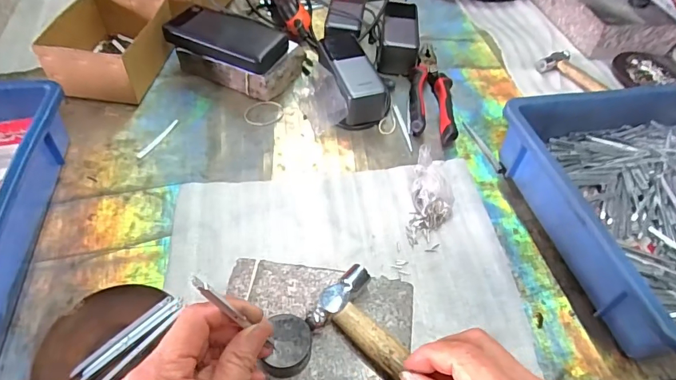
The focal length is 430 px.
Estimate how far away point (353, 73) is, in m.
0.558
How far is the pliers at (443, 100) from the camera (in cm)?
61.3
